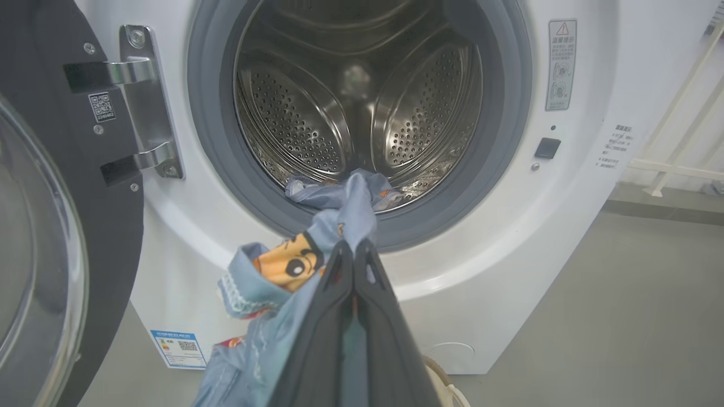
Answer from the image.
the point at (494, 187) or the point at (69, 204) farther away: point at (494, 187)
sensor-to-point at (167, 212) distance (cm): 29.3
the point at (497, 246) range from camera (cm): 34.8
spatial distance the point at (69, 204) to the point at (167, 212) (cm): 12.0
